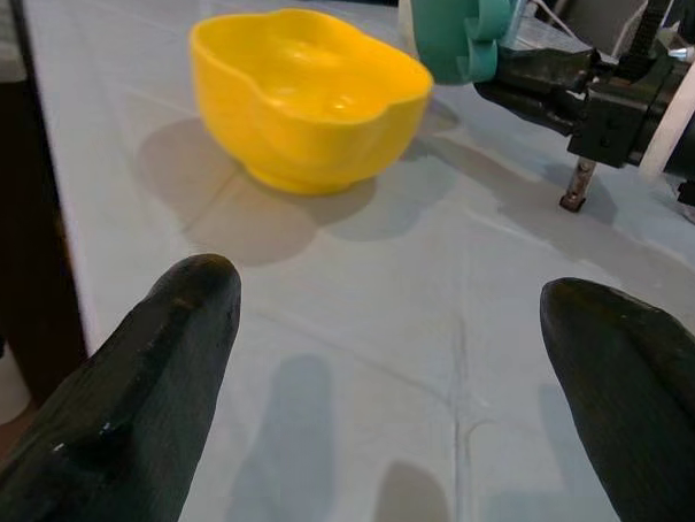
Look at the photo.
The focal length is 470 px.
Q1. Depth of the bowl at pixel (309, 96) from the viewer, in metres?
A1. 0.27

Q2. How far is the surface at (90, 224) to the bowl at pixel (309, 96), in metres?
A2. 0.14

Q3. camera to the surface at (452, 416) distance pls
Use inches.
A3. 6

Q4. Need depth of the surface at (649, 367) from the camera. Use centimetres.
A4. 7

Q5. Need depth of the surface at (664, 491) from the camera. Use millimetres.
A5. 63

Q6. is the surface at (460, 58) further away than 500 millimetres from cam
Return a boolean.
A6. false

